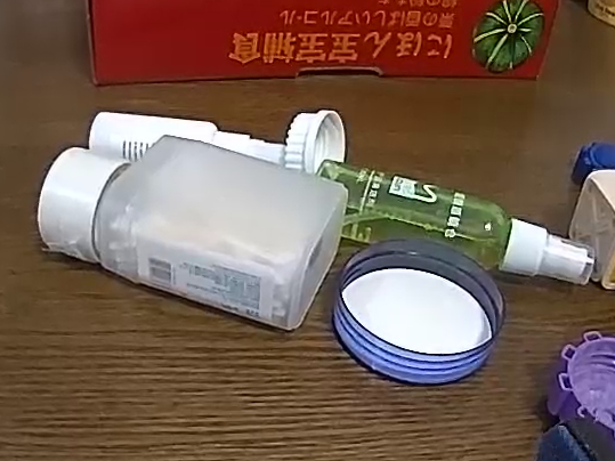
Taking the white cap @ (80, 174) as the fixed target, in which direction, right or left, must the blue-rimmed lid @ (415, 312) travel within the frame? left
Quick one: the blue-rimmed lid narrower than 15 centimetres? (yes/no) yes
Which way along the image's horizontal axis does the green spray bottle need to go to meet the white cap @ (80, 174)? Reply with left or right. left
